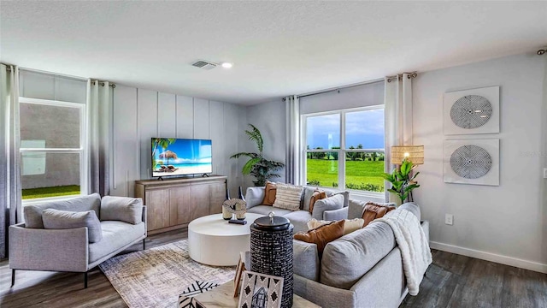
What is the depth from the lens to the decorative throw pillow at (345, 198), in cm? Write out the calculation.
Edge pixels: (327, 196), (349, 196)
Real span across the view ~ 32.1 cm
Span in pixels = 349 - 327 = 22 px
Focal length ~ 270 px
Depth = focal length * real span / span in pixels = 270 * 32.1 / 22 = 394.0 cm
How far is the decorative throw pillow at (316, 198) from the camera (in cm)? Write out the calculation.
Edge pixels: (325, 192), (308, 211)
Real span across the view ~ 37.1 cm
Span in pixels = sqrt((325 - 308)**2 + (211 - 192)**2) = 25 px
Depth = focal length * real span / span in pixels = 270 * 37.1 / 25 = 400.7 cm
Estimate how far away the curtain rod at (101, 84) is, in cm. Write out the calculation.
Edge pixels: (90, 82), (116, 85)
Real span across the view ~ 40.5 cm
Span in pixels = sqrt((116 - 90)**2 + (85 - 82)**2) = 26 px
Depth = focal length * real span / span in pixels = 270 * 40.5 / 26 = 420.6 cm
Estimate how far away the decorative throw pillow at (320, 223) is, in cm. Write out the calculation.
Edge pixels: (308, 230), (334, 221)
Real span across the view ~ 21.2 cm
Span in pixels = sqrt((334 - 308)**2 + (230 - 221)**2) = 28 px
Depth = focal length * real span / span in pixels = 270 * 21.2 / 28 = 204.4 cm
